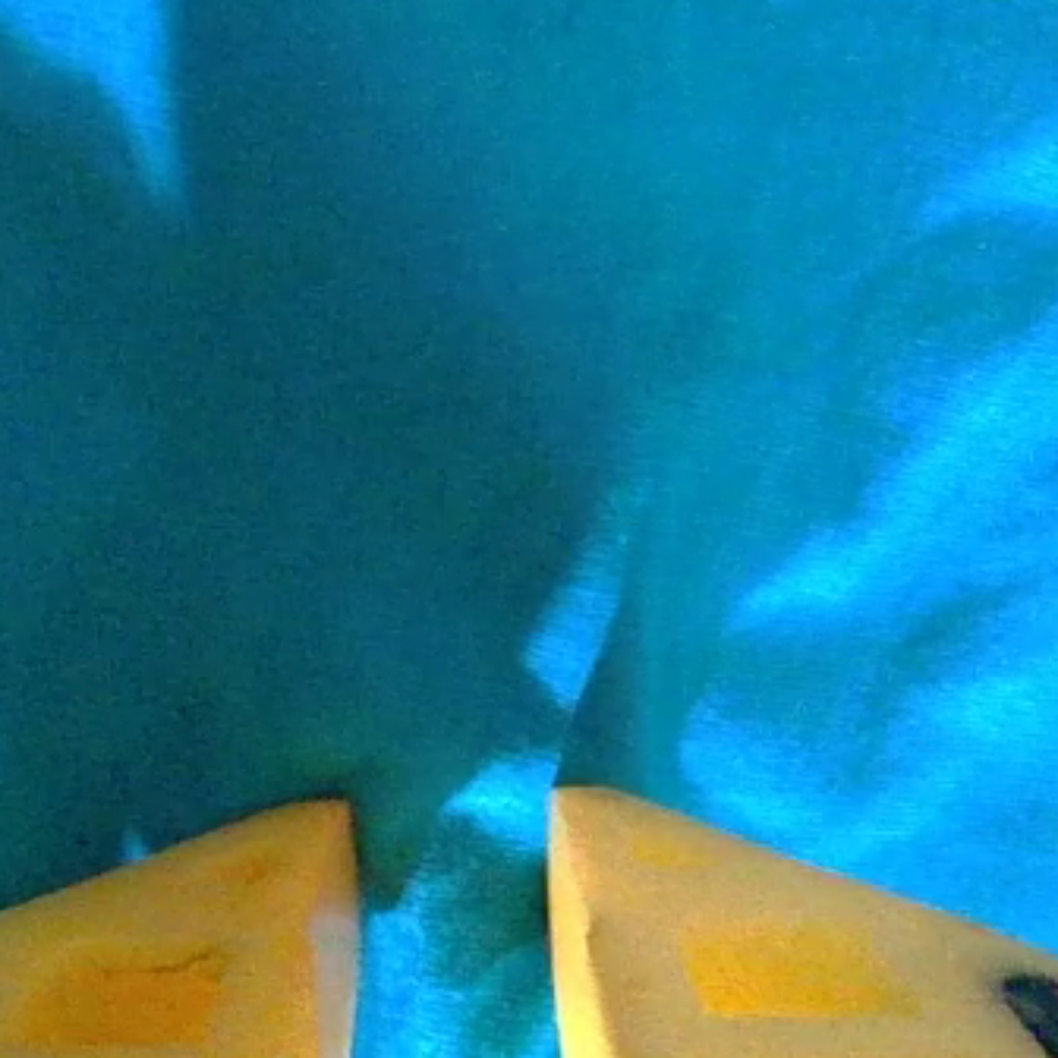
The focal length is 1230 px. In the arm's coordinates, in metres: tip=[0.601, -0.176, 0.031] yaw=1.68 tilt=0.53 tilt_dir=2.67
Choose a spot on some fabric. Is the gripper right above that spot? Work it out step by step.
Fabric: at (127, 319)
Going straight down, the gripper lands at: (453, 857)
Gap right in the picture ≈ -0.024 m
Gap up in the picture ≈ 0.041 m
Picture right, in the arm's axes = (cos(yaw), sin(yaw)) = (cos(1.68), sin(1.68)) = (-0.109, 0.994)
Picture up, in the arm's axes = (-sin(yaw), cos(yaw)) = (-0.994, -0.109)
Move = gap right × picture right + gap up × picture up = -0.024 × (-0.109, 0.994) + 0.041 × (-0.994, -0.109) = (-0.038, -0.028) m
Target = tip + move = (0.601, -0.176) + (-0.038, -0.028) = (0.563, -0.204) m
Distance to move = √((-0.038)² + (-0.028)²) = 0.047 m
Lined up (within 0.02 m)? 0.047 ≥ 0.02, so no
